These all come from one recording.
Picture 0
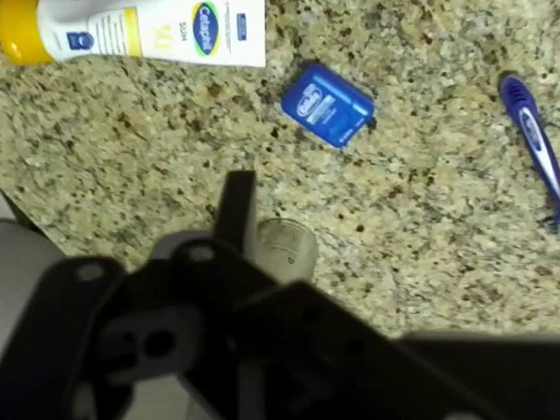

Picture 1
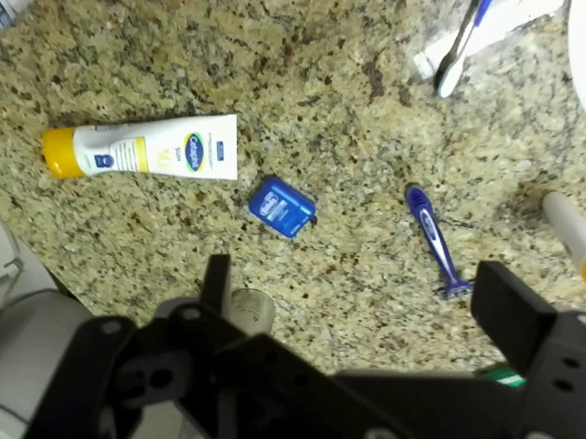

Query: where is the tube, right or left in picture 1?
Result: Left
